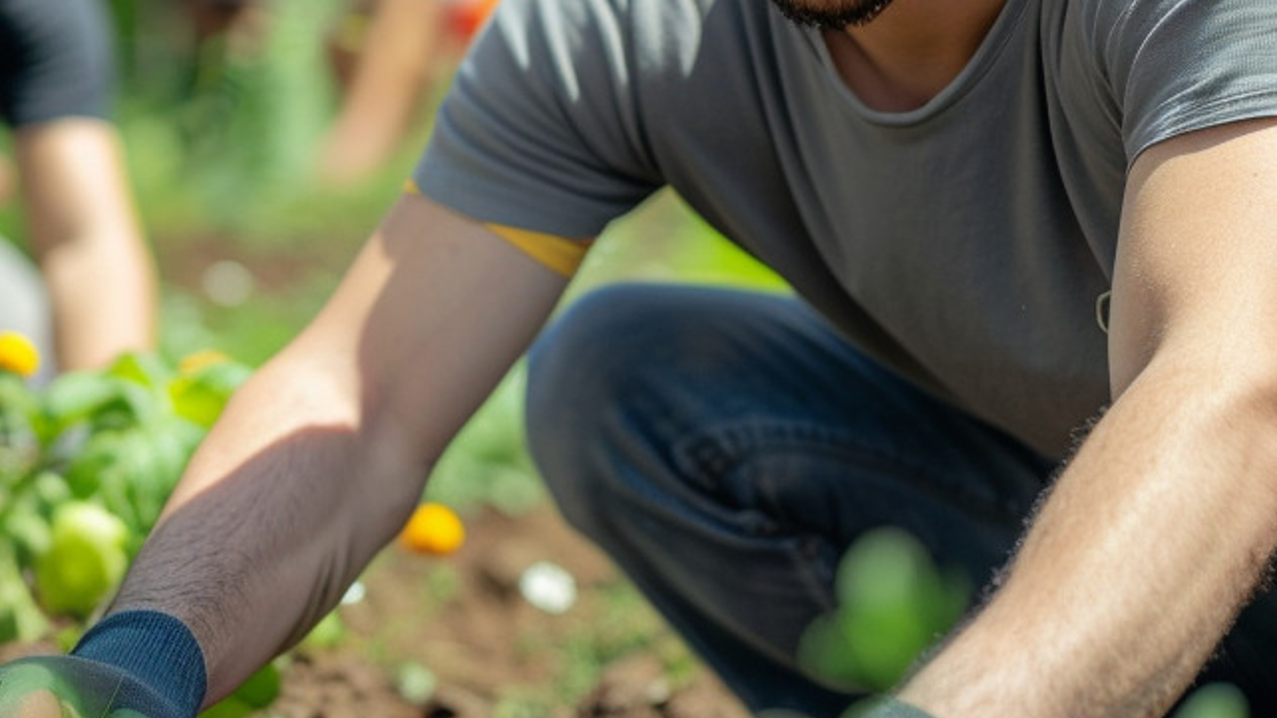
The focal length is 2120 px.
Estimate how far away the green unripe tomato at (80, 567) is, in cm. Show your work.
Opposite edges: (79, 500), (79, 619)
Physical size ~ 11.8 cm
Size in pixels = 619 - 500 = 119 px
Distance = focal length * physical size / size in pixels = 2120 * 11.8 / 119 = 210.2 cm
